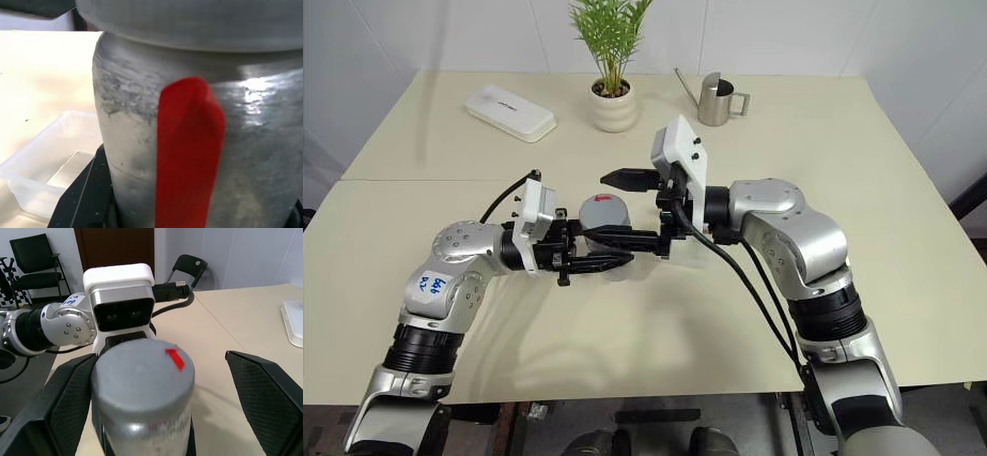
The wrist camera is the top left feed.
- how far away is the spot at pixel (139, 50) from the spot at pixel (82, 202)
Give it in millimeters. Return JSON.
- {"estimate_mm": 37}
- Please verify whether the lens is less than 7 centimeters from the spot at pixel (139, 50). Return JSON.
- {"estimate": true}
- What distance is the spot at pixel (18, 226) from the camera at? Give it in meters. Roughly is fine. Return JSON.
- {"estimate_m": 0.22}
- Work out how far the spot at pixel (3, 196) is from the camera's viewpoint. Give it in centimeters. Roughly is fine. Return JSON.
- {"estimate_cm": 25}
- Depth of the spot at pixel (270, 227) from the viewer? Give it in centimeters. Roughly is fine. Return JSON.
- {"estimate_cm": 6}
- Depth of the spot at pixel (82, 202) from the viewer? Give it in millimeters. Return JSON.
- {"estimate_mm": 64}
